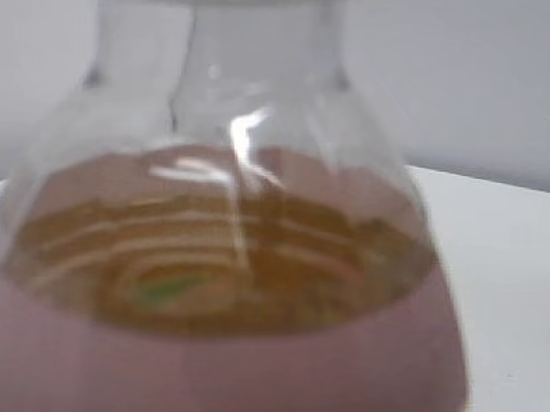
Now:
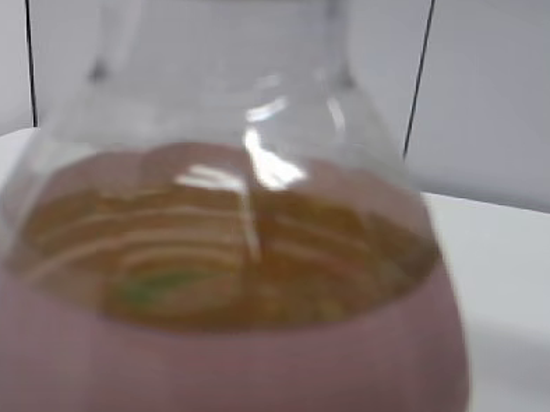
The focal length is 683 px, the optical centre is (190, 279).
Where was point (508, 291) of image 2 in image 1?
out of view
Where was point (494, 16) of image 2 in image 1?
out of view
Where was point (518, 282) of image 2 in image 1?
out of view
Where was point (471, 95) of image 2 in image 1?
out of view
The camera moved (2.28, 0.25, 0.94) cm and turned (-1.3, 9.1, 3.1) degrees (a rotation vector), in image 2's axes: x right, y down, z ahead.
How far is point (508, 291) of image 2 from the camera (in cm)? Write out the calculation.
In image 1: out of view, so can't triangulate
Depth by eye ≈ 39.6 cm
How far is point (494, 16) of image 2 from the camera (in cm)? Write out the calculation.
In image 1: out of view, so can't triangulate
Depth by eye ≈ 48.1 cm
